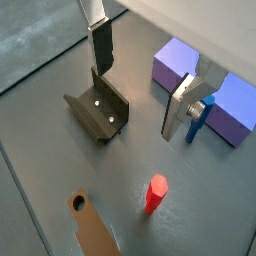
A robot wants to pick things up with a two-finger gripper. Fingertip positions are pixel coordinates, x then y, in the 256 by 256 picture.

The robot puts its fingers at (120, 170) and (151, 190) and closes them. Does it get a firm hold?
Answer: No

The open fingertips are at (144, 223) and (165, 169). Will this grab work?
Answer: Yes

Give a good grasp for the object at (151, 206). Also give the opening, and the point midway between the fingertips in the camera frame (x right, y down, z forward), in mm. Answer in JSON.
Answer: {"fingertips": [[141, 183], [169, 206]], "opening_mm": 44, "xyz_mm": [43, 70, 220]}

